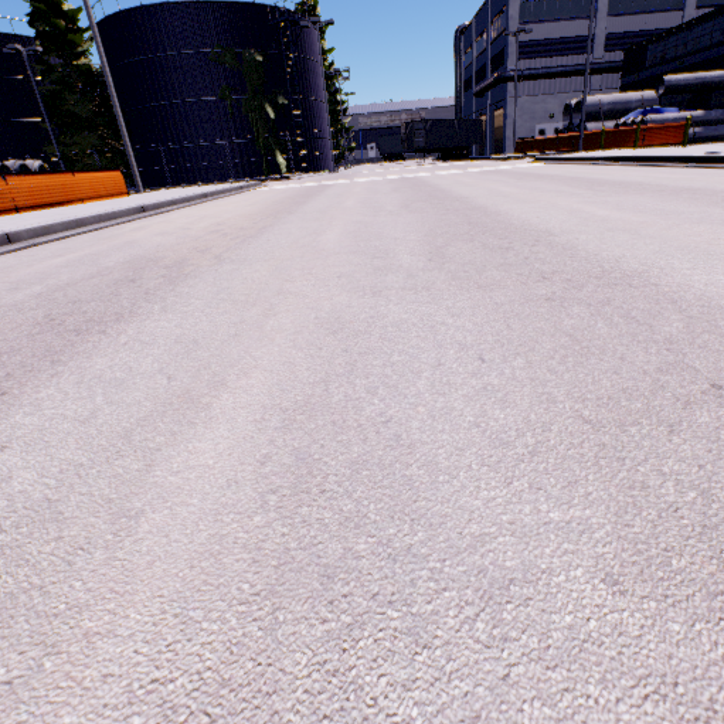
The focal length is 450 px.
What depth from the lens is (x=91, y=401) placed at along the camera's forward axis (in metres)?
2.19

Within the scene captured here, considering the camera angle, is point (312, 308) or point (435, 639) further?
point (312, 308)

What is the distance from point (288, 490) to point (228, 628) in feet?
1.49

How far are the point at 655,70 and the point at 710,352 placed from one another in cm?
4563

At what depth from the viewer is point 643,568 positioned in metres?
1.02

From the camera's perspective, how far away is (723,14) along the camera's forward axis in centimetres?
2754

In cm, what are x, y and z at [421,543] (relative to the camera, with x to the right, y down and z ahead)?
(16, 47, 118)

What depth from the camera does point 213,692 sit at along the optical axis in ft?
2.97

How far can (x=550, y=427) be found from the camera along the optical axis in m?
1.58

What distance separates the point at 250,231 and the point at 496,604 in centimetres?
737

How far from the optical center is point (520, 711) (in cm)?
80

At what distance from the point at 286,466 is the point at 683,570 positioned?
3.74 feet

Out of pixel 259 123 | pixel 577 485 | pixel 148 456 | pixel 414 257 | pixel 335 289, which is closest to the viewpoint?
pixel 577 485

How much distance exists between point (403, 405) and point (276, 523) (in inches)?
28.5

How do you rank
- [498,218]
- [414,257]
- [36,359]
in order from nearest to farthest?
[36,359], [414,257], [498,218]

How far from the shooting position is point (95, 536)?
4.43ft

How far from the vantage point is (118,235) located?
8683 millimetres

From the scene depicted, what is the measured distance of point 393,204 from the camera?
31.5ft

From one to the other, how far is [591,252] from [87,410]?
3.95m

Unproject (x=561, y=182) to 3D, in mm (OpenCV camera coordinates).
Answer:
(5089, -4557, 11213)

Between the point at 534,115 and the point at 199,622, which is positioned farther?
the point at 534,115

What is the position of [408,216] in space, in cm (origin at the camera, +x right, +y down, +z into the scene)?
(81, -244, 757)

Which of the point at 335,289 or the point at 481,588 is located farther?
the point at 335,289
